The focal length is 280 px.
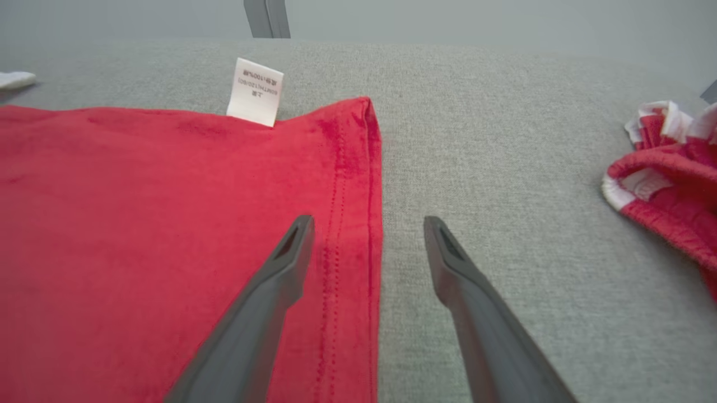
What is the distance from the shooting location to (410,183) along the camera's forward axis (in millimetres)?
143

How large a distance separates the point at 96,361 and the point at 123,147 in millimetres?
106

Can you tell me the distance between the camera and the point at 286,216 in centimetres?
12.7

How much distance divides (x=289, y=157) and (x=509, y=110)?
0.493 feet

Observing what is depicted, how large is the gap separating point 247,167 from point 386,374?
0.371ft

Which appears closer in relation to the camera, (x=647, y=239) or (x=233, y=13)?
(x=647, y=239)

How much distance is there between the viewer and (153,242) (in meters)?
0.118

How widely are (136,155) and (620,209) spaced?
0.249m

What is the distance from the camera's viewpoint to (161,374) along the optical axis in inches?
3.61

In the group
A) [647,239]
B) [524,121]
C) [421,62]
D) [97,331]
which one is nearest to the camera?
[97,331]

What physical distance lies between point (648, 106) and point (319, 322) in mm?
235

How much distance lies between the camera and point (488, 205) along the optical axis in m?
0.137

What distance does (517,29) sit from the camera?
501 millimetres

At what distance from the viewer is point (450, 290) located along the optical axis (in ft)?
0.265

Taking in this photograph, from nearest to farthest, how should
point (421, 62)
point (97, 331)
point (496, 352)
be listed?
point (496, 352), point (97, 331), point (421, 62)

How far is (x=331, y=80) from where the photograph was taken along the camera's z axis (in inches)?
8.04

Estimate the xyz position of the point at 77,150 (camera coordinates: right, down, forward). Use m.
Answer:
(-0.151, -0.027, 0.143)

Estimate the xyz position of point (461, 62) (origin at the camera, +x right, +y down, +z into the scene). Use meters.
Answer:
(0.089, -0.118, 0.235)

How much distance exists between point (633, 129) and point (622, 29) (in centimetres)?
51.3

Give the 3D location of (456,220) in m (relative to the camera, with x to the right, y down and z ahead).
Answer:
(0.046, 0.010, 0.131)

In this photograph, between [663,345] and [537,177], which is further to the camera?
[537,177]

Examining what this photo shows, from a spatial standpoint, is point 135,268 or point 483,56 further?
point 483,56

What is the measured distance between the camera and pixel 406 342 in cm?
10.0
